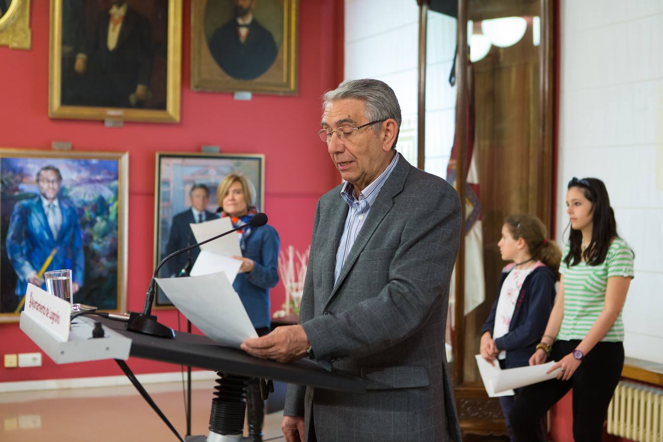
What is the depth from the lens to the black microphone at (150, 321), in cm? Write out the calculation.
Edge pixels: (260, 212), (160, 337)
Real size parallel to the image plane ~ 37.4 cm
Size in pixels = sqrt((260 - 160)**2 + (337 - 212)**2) = 160 px
Focal length ~ 710 px
Depth = focal length * real size / size in pixels = 710 * 37.4 / 160 = 166.0 cm
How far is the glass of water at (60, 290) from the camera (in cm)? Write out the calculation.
Edge pixels: (71, 269), (71, 306)
Real size parallel to the image plane ~ 10.1 cm
Size in pixels = 306 - 269 = 37 px
Depth = focal length * real size / size in pixels = 710 * 10.1 / 37 = 193.8 cm
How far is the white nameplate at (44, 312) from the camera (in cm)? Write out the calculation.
Edge pixels: (27, 284), (67, 341)
Real size parallel to the image plane ~ 14.6 cm
Size in pixels = sqrt((67 - 27)**2 + (341 - 284)**2) = 70 px
Depth = focal length * real size / size in pixels = 710 * 14.6 / 70 = 148.1 cm
